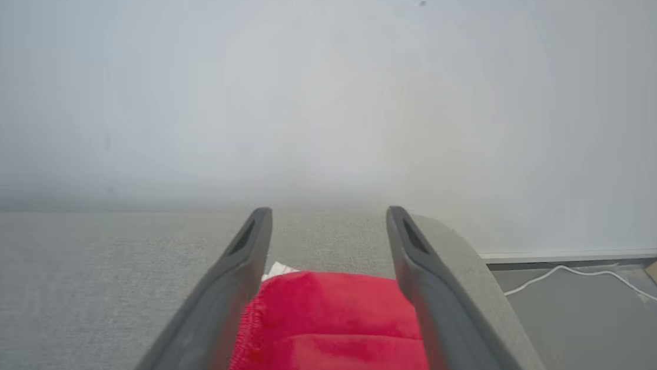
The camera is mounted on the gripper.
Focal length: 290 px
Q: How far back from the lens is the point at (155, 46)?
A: 30.7 cm.
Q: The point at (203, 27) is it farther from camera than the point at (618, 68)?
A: No.
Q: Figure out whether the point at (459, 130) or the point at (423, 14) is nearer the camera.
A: The point at (423, 14).
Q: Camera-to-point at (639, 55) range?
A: 41.2 cm.
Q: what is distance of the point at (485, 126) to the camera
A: 44.9 cm.
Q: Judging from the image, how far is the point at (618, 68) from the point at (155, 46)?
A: 65.1 cm.
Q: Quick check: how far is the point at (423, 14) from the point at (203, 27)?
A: 24.9 cm.
